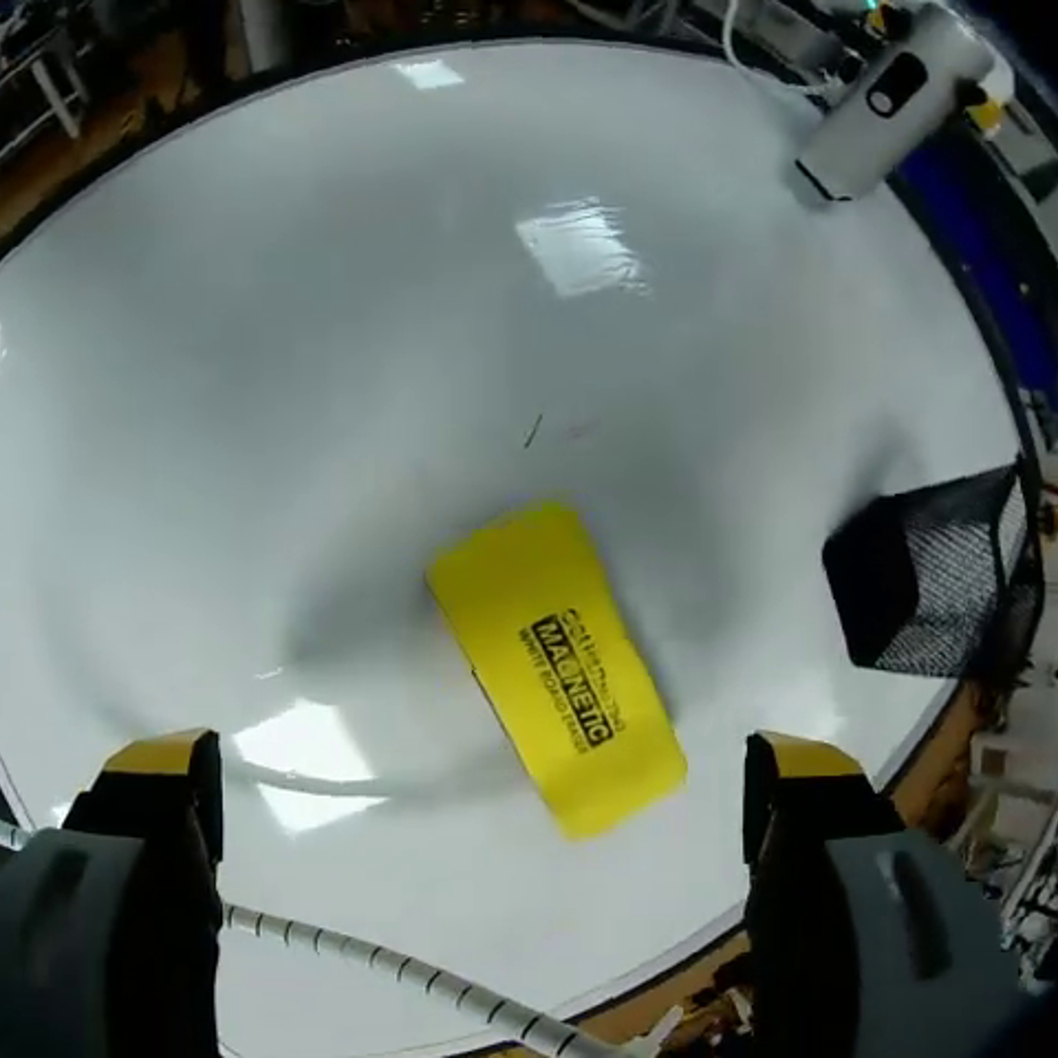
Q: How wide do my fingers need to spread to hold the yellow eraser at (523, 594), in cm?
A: Approximately 4.6 centimeters.
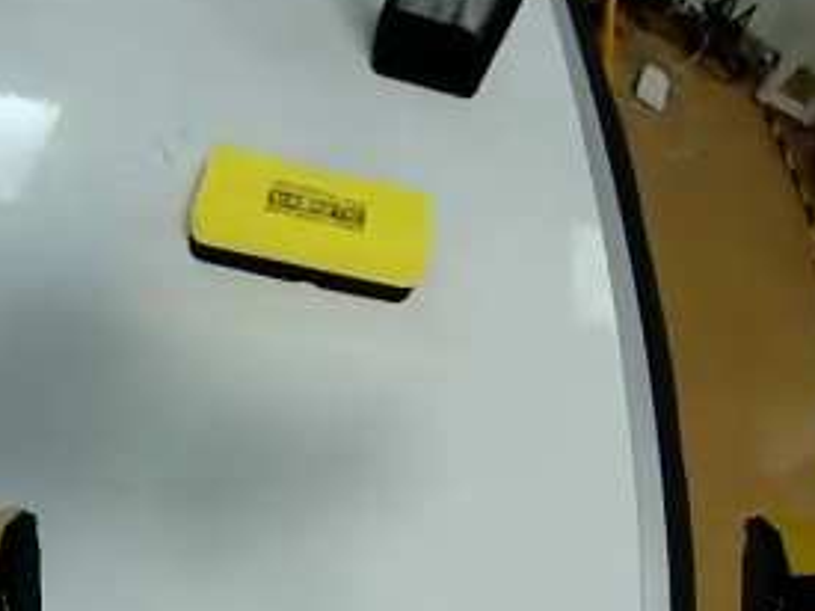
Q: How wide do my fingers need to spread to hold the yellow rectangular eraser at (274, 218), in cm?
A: Approximately 5.1 centimeters.
